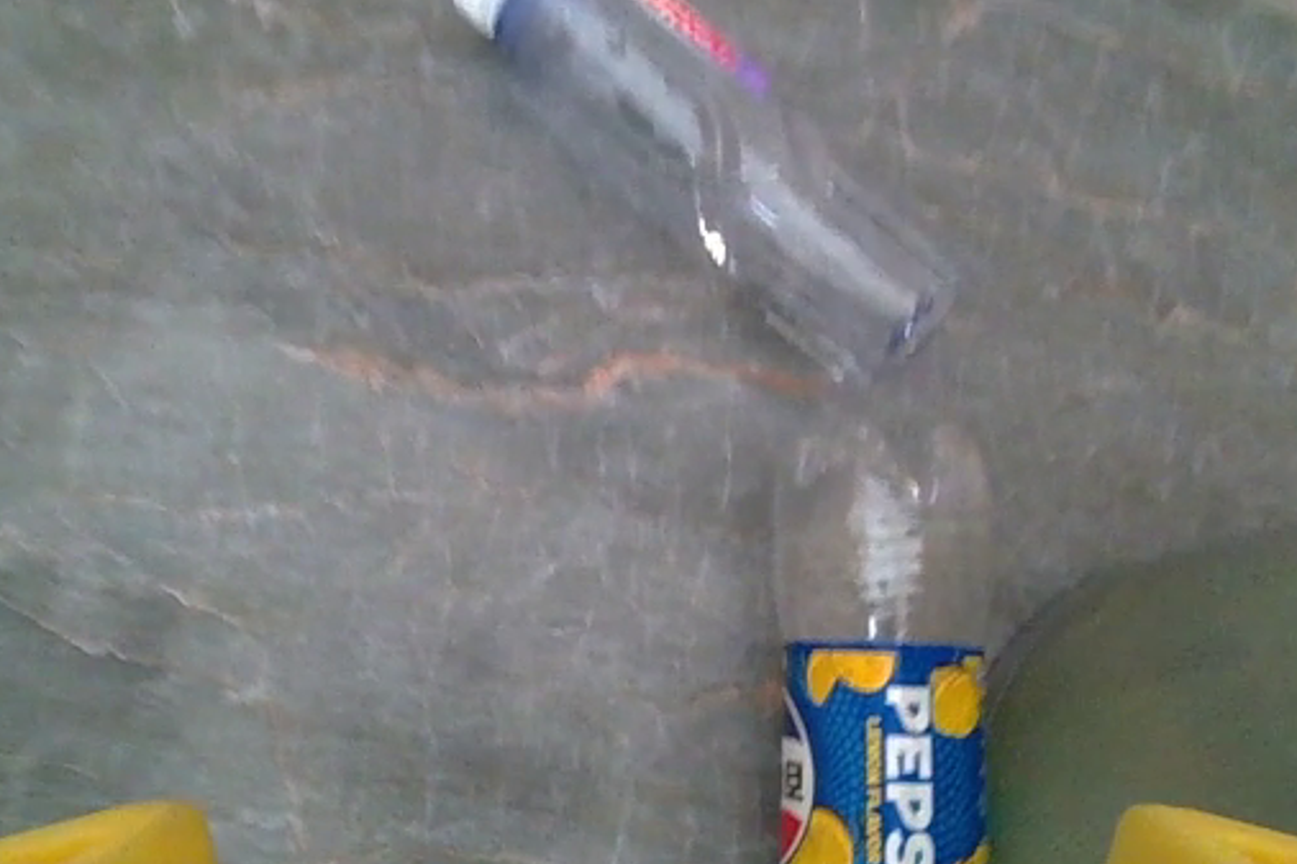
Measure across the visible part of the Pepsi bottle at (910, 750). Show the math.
True size ≈ 5.3 cm
Edge pixels: (781, 750), (981, 751)
Apparent size = √((981 - 781)² + (751 - 750)²) = 200 px
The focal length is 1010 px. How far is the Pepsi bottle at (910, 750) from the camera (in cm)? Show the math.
Depth = focal length · true size / apparent size = 1010 · 5.3 / 200 = 26.8 cm
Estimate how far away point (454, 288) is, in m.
0.32
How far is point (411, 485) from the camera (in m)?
0.30
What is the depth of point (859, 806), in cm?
25.9
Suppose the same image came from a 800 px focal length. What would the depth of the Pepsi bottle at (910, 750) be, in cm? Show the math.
Depth = focal length · true size / apparent size = 800 · 5.3 / 200 = 21.2 cm
